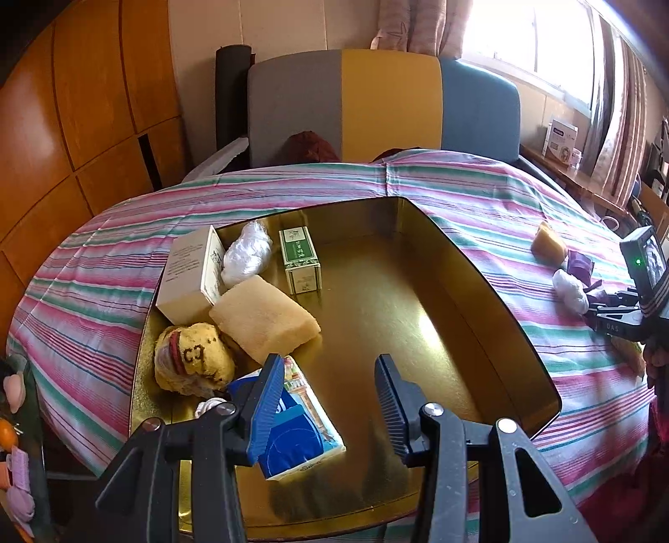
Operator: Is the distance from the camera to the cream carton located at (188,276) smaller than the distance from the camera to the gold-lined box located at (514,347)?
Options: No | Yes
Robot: No
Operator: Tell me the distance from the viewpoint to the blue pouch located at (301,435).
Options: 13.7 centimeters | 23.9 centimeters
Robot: 13.7 centimeters
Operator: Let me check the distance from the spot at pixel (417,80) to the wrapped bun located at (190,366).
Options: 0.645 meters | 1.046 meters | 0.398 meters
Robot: 1.046 meters
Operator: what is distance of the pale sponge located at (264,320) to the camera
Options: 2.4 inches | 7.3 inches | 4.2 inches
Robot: 7.3 inches
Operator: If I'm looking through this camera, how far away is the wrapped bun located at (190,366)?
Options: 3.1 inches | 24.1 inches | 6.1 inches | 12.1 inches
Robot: 6.1 inches
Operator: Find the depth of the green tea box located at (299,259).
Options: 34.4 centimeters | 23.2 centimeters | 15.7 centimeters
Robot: 23.2 centimeters
